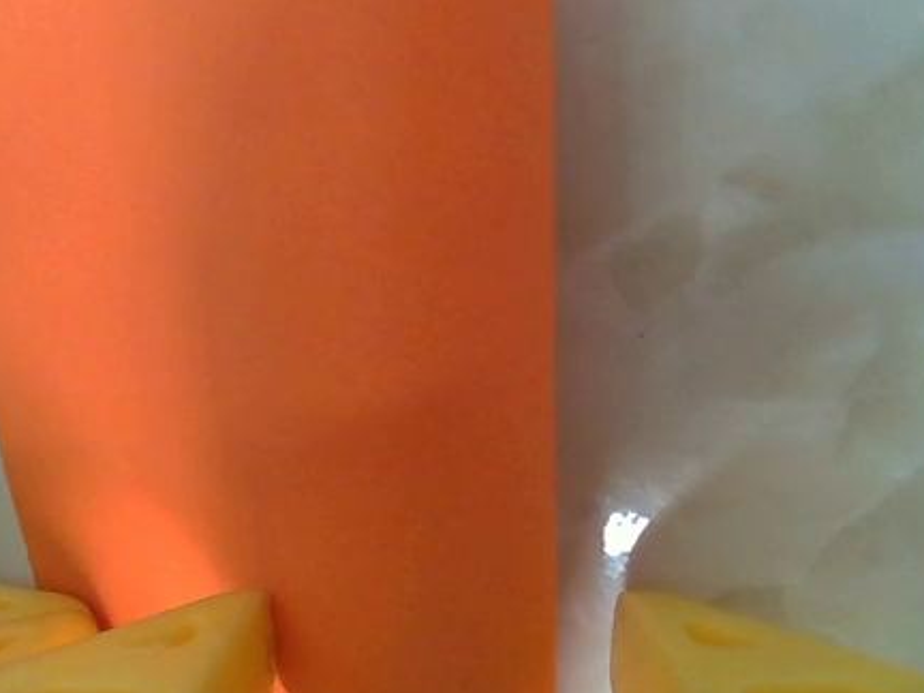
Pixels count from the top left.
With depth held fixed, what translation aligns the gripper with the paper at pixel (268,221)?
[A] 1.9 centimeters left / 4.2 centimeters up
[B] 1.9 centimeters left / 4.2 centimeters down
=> A
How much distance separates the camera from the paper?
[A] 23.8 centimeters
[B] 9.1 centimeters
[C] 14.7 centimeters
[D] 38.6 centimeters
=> B
